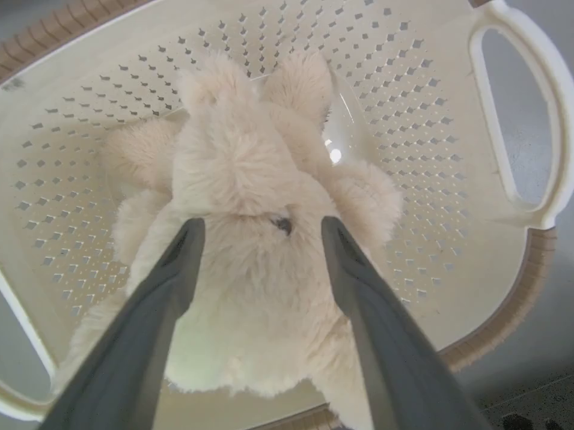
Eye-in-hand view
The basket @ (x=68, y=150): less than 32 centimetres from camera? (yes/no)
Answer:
Yes
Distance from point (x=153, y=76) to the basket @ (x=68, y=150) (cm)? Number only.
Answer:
8.2
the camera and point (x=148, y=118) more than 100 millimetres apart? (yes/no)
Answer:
Yes
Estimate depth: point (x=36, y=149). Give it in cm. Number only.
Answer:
17.2
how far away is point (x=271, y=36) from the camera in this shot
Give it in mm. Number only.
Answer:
194
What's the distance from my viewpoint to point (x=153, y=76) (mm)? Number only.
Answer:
183
